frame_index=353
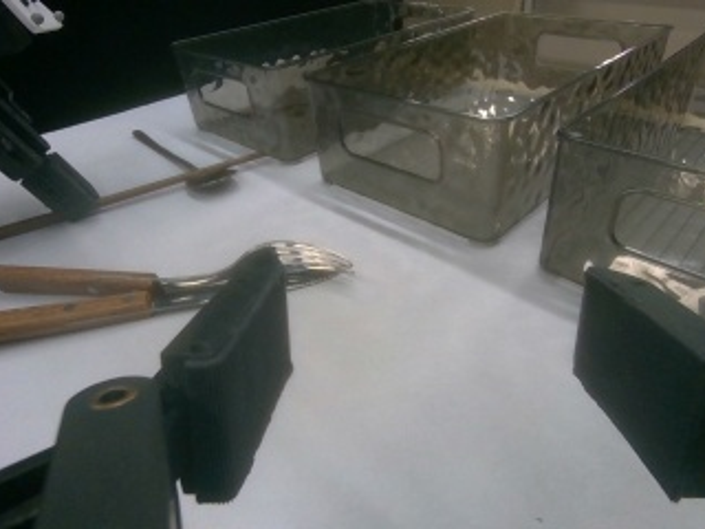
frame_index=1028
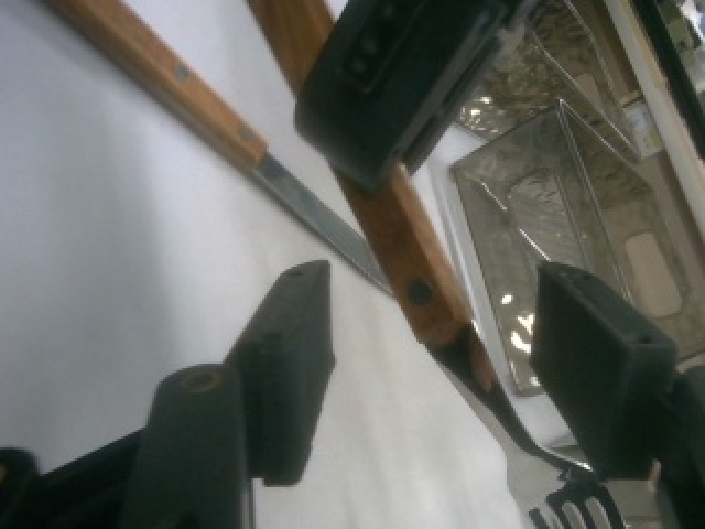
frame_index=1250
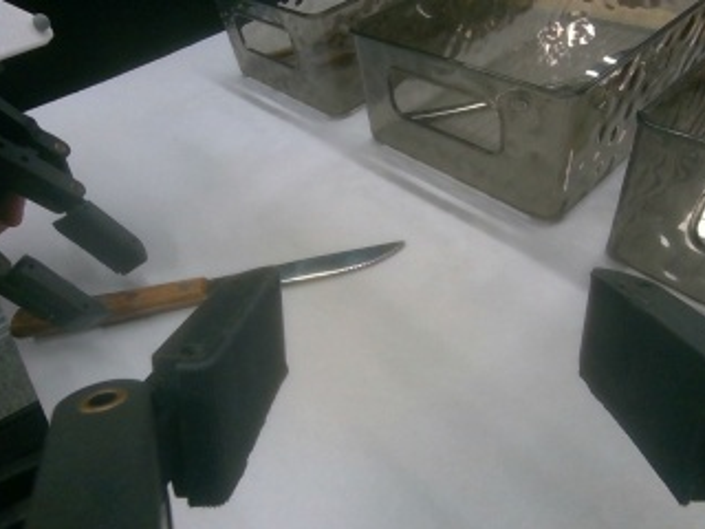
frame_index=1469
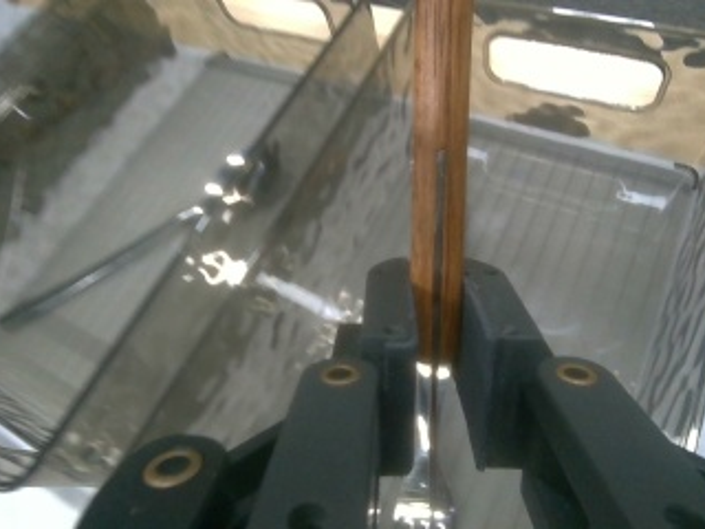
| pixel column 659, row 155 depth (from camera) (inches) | 9.4 |
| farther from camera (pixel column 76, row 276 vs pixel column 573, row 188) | pixel column 76, row 276 |
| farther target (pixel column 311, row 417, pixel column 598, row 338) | pixel column 598, row 338 |
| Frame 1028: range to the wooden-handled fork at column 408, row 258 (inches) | 3.9 |
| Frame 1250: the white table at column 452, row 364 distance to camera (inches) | 8.2 |
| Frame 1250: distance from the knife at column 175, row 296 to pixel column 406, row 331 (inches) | 4.8 |
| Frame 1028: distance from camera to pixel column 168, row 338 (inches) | 5.4 |
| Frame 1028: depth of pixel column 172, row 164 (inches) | 6.2 |
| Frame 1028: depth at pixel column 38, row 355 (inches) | 4.5 |
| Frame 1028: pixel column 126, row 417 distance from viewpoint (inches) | 4.8 |
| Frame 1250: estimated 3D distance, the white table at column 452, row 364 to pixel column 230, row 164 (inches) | 8.8 |
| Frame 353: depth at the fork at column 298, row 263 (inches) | 10.8 |
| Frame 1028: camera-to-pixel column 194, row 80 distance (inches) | 6.3 |
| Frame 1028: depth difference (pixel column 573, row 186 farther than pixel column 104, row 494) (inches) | 7.1 |
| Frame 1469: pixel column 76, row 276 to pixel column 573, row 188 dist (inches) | 11.4 |
